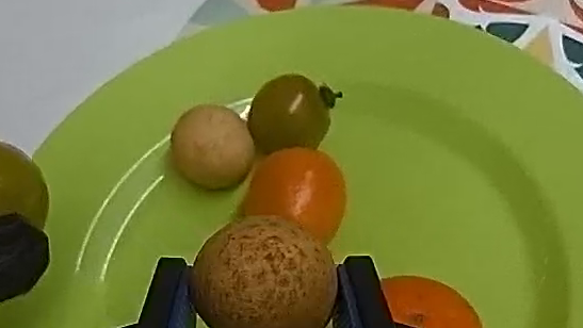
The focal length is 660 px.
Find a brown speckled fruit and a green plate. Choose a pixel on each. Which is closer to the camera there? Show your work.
Brown speckled fruit: at (262, 276), depth ~ 10.3 cm
Green plate: at (487, 180), depth ~ 20.4 cm
Compare the depths: 10.3 < 20.4
Answer: brown speckled fruit
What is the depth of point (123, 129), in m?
0.233
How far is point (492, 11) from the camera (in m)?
0.264
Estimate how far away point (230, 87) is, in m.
0.239
